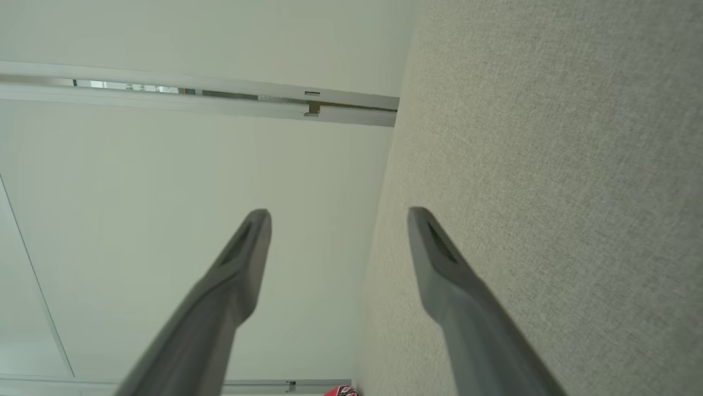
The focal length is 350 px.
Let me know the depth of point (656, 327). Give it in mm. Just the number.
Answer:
160
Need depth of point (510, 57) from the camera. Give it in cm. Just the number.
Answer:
24.5
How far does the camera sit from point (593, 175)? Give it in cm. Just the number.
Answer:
18.6
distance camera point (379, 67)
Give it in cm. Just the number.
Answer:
78.6
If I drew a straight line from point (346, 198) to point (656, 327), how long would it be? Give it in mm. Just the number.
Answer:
793
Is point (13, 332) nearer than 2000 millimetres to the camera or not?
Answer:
Yes.
